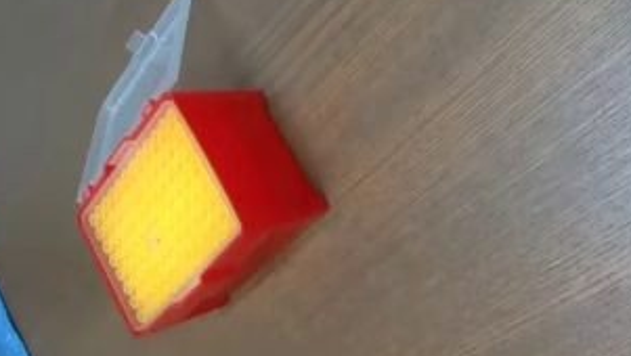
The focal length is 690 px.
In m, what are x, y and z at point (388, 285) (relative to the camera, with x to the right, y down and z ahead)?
(0.039, 0.056, 0.355)

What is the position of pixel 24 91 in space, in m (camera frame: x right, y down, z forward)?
(-0.219, -0.067, 0.576)

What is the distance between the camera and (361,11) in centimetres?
34.3

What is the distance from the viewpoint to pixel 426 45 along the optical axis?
320mm

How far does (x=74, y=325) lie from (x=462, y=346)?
1.170ft

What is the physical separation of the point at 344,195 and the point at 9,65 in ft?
1.137

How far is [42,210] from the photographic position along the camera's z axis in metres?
0.583

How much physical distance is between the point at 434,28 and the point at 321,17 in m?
0.070

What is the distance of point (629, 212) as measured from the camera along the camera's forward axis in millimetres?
263

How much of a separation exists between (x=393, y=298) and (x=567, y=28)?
0.162m

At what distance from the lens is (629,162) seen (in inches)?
10.25

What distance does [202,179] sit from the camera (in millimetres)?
350

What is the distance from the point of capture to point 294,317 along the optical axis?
15.97 inches

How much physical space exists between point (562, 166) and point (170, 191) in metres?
0.197

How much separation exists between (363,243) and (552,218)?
109 mm

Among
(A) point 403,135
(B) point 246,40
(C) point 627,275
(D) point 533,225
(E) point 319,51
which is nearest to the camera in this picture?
(C) point 627,275

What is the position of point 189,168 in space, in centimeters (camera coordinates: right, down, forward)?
(-6.0, -0.5, 35.6)

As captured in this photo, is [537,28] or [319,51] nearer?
[537,28]

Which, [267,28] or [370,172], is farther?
[267,28]

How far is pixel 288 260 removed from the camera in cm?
40.3

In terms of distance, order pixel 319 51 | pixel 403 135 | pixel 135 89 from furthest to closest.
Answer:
pixel 135 89 → pixel 319 51 → pixel 403 135

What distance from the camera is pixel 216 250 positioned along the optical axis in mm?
347

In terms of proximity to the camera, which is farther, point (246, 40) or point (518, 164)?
point (246, 40)
